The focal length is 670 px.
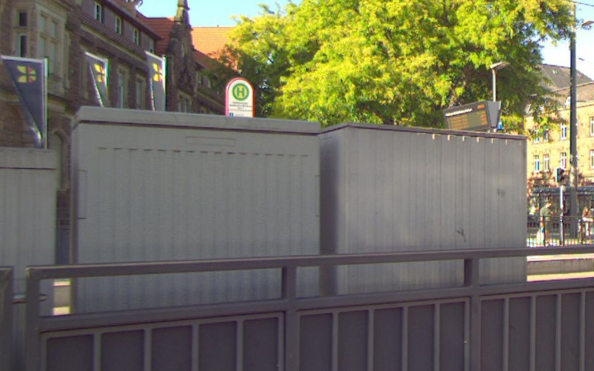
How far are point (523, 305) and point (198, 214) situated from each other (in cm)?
779

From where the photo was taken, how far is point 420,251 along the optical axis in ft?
7.76

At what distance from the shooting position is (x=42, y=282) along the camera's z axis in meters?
10.4

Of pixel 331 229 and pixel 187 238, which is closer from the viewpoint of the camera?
pixel 187 238

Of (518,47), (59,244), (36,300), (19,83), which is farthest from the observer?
(518,47)

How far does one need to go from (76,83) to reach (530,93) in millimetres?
24269

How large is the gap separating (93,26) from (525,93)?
80.7 feet

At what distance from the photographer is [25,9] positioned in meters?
30.7

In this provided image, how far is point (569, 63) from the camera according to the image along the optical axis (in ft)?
98.9

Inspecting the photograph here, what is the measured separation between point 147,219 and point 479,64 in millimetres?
28515

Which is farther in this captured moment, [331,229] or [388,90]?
[388,90]

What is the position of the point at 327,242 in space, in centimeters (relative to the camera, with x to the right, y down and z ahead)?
(11, 20, 239)

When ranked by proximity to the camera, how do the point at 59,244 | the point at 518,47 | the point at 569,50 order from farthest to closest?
the point at 569,50 → the point at 518,47 → the point at 59,244

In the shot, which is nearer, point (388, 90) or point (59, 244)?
point (59, 244)

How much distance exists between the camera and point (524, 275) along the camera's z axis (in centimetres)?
1287

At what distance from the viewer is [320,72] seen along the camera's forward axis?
25.0 meters

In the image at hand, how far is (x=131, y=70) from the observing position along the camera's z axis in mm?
45364

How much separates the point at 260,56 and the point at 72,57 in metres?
10.6

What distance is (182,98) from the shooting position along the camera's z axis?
54223mm

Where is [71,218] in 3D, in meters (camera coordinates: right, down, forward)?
(-0.63, 0.09, 2.05)

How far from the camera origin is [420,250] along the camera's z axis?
2.40 m

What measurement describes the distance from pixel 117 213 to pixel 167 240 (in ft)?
0.54

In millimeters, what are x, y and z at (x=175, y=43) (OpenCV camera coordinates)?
(-8695, -10093, 51665)
